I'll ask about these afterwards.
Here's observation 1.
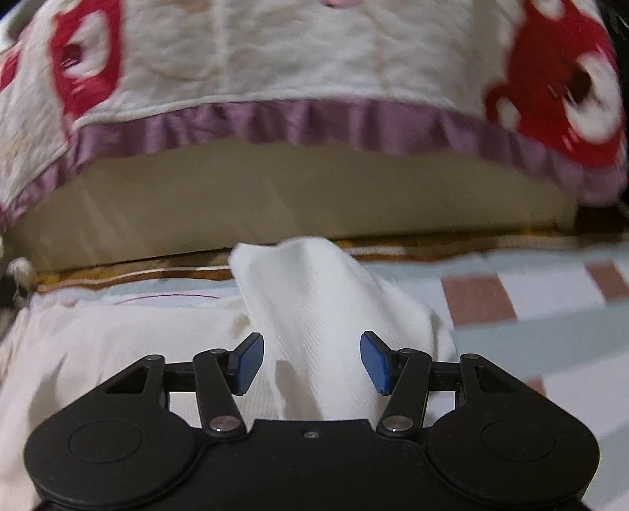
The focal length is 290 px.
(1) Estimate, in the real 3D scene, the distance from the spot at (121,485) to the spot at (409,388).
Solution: Around 72 millimetres.
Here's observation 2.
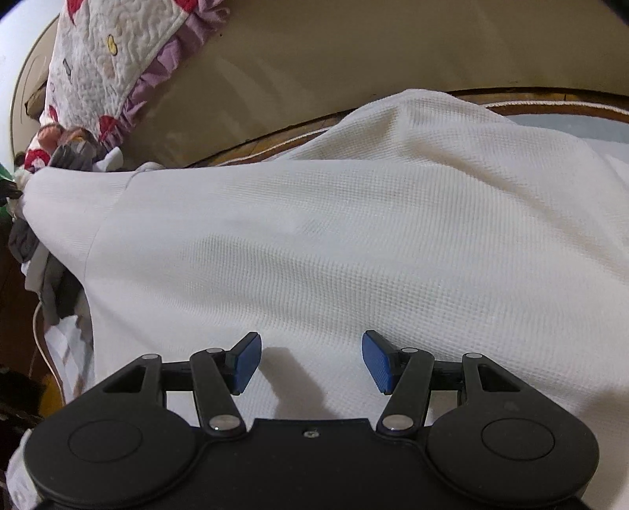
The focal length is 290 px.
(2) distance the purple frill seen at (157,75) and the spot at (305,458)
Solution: Around 565 millimetres.
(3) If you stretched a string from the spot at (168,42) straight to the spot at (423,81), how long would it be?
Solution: Around 382 millimetres.
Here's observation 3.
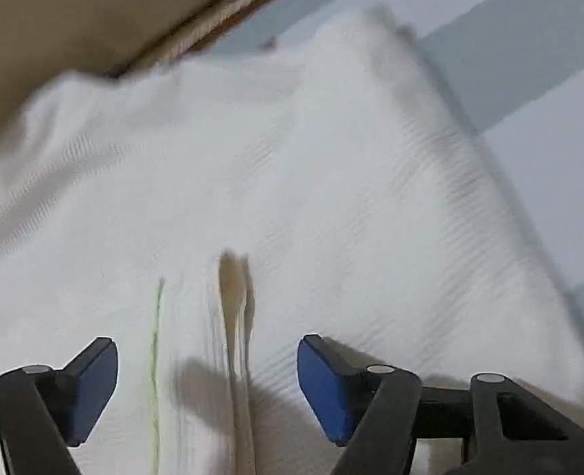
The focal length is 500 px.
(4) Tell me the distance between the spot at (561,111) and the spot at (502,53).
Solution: Around 45 millimetres.
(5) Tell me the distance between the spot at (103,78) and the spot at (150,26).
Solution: Around 53 millimetres.
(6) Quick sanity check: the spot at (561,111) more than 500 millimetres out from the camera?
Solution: No.
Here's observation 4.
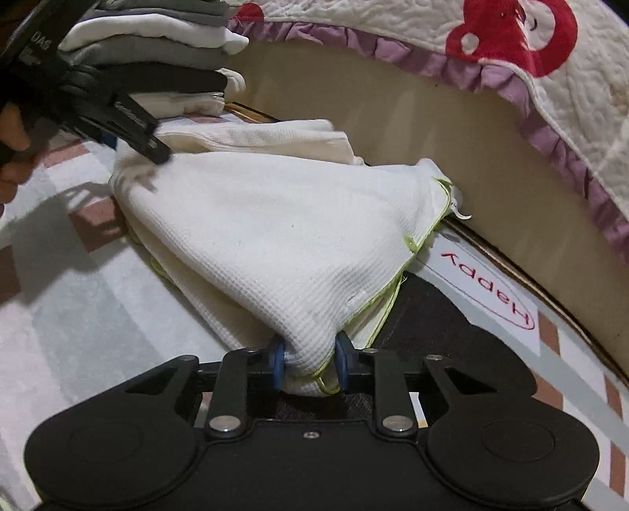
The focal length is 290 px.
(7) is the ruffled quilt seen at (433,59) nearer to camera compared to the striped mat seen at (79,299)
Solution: No.
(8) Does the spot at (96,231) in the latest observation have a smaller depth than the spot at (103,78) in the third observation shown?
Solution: Yes.
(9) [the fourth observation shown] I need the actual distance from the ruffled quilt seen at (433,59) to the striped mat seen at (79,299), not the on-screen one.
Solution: Around 449 millimetres.
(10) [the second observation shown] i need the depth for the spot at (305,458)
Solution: Around 46 millimetres.
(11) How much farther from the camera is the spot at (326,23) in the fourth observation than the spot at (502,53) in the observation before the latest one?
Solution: 108 millimetres.
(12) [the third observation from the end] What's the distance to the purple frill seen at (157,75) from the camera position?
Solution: Around 370 millimetres.
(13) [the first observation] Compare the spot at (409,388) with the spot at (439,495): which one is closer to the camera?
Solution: The spot at (439,495).
